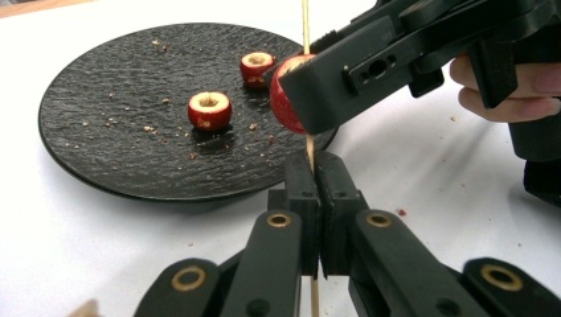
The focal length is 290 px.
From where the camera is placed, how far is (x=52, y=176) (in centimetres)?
17.6

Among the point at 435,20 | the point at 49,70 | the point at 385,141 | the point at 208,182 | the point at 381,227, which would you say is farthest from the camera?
the point at 49,70

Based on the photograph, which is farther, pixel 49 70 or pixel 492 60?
pixel 49 70

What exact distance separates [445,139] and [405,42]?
6.52 inches

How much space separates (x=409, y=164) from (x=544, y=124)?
77mm

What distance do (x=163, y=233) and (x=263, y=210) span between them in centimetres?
5.8

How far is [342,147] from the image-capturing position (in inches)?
8.49

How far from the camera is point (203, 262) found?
0.061m

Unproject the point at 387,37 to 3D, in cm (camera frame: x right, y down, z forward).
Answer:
(3.6, -4.1, 9.6)

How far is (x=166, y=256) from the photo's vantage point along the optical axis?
150mm

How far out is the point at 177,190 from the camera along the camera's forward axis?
153 millimetres

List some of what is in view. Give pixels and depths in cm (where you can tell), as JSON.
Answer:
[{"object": "thin wooden skewer", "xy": [304, 25]}, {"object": "round black textured plate", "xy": [119, 144], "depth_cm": 17.9}]

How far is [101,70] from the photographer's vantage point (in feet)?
0.726

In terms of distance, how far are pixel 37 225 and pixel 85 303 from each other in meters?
0.056

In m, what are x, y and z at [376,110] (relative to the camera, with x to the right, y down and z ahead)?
(0.083, -0.042, 0.249)

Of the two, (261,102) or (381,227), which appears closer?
(381,227)

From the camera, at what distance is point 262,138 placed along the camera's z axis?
198 millimetres

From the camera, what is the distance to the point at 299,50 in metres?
0.262
